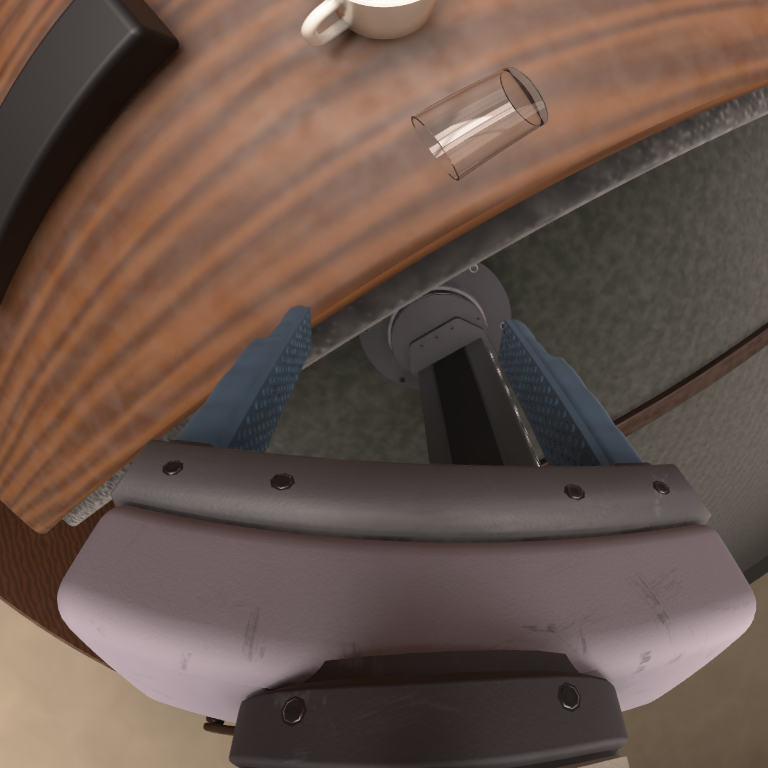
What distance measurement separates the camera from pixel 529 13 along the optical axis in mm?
228

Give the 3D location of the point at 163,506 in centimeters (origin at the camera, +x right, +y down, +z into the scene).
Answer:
(-4.1, 2.3, 6.4)

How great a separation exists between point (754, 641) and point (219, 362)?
228.39 inches

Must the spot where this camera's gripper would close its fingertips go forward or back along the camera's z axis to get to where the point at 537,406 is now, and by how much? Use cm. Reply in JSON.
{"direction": "back", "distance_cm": 5.8}

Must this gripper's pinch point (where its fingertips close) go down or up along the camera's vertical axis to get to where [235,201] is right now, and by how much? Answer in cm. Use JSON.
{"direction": "up", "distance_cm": 14.6}

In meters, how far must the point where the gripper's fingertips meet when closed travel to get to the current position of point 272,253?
0.220

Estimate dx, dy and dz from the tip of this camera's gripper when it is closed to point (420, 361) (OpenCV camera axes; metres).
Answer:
(0.093, -0.038, 0.938)

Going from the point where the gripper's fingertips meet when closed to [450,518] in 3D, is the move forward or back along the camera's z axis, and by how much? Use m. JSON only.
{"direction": "back", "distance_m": 0.139}

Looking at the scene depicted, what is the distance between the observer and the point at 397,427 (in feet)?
4.848

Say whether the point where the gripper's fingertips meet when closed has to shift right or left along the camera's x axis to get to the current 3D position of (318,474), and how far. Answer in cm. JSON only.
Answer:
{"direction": "left", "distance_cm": 2.5}

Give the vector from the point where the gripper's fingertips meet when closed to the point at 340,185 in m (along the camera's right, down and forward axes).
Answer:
(-0.051, -0.152, 0.121)

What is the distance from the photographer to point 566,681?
34mm

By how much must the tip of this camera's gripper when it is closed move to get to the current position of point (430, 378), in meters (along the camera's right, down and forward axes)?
(0.117, 0.012, 0.890)

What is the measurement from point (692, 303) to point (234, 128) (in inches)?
62.13

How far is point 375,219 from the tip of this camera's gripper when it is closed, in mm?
188

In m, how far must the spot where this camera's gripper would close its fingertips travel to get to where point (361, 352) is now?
1.105

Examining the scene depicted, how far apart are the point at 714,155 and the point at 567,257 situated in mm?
722

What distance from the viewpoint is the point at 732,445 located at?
62.63 inches

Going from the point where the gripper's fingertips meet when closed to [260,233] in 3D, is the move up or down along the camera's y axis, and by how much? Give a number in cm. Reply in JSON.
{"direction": "up", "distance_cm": 11.7}

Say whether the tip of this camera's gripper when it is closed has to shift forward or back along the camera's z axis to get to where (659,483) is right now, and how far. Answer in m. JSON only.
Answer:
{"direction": "back", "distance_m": 0.132}
